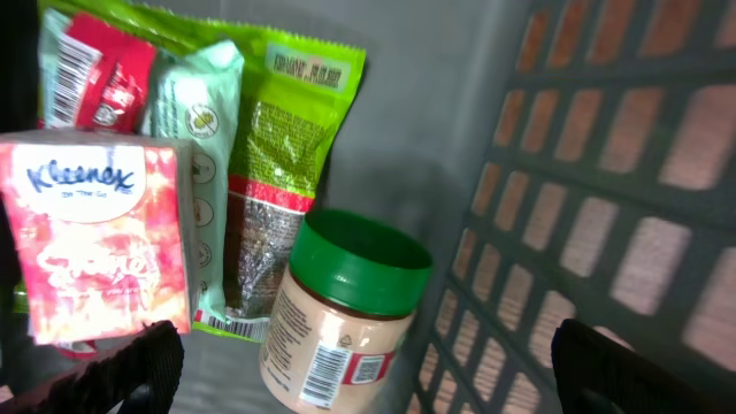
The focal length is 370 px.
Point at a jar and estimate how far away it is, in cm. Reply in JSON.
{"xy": [357, 275], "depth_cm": 15.3}
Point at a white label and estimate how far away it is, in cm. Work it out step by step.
Location: (81, 182)
Opposite edges: (79, 145), (79, 222)
Span in the image = 222 − 145 = 77 px
Physical span ≈ 2.6 cm
Distance = focal length × physical span / span in the image = 370 × 2.6 / 77 = 12.5 cm
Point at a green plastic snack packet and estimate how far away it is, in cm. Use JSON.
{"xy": [303, 74], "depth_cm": 18.2}
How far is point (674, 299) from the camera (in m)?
0.10
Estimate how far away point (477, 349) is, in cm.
17.4
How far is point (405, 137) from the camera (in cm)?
20.2
